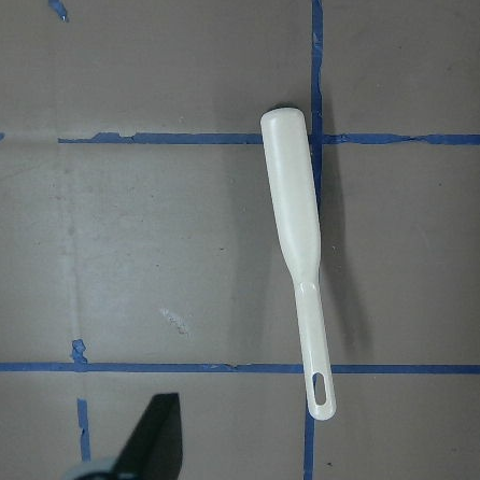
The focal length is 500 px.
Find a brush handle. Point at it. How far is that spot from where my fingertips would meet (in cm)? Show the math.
Where the fingertips would meet: pixel (328, 401), depth ~ 16.0 cm
Brush handle: pixel (283, 127), depth ~ 44.1 cm
Forward = object depth - fingertip depth = 44.1 - 16.0 = 28.1 cm
Right of the fingertips ~ -1.9 cm
Down from the fingertips ~ -14.1 cm
Total distance = sqrt(forward**2 + right**2 + down**2) = sqrt(28.1**2 + (-1.9)**2 + (-14.1)**2) = 31.5 cm
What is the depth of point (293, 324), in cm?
51.9
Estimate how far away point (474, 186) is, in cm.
49.0
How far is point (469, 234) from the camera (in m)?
0.500
